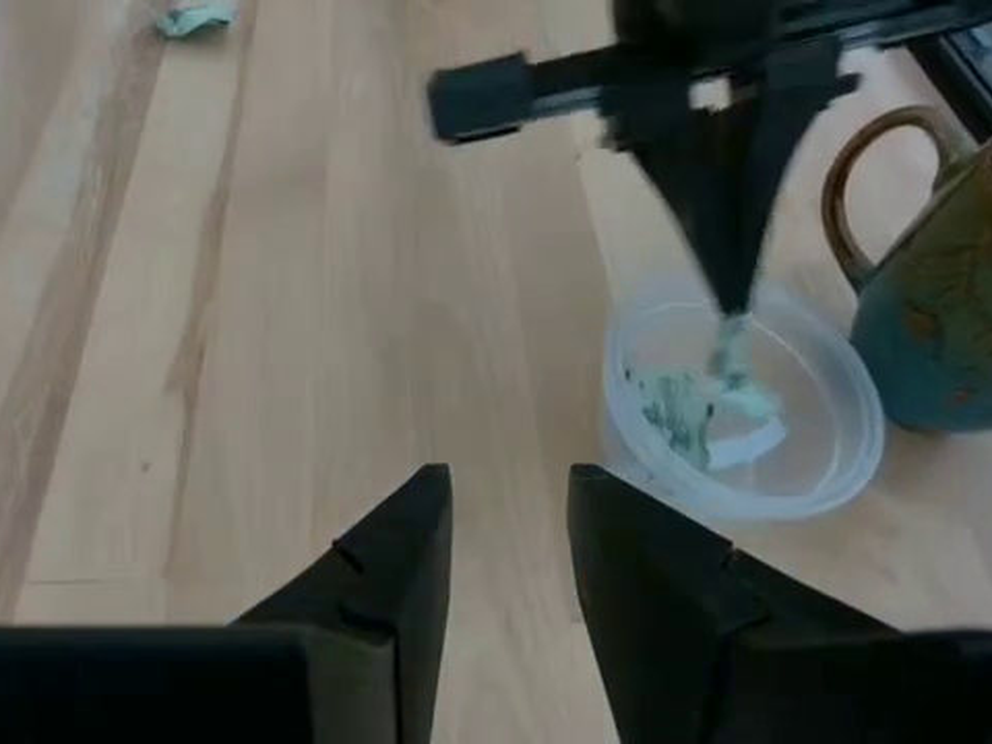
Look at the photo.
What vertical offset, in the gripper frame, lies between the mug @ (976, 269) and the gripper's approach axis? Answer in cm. 0.9 up
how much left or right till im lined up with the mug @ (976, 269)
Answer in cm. 18.0 to the right
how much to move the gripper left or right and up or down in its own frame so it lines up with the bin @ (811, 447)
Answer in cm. 13.1 to the right, then 6.0 down
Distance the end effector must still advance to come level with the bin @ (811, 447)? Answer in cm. 13.5
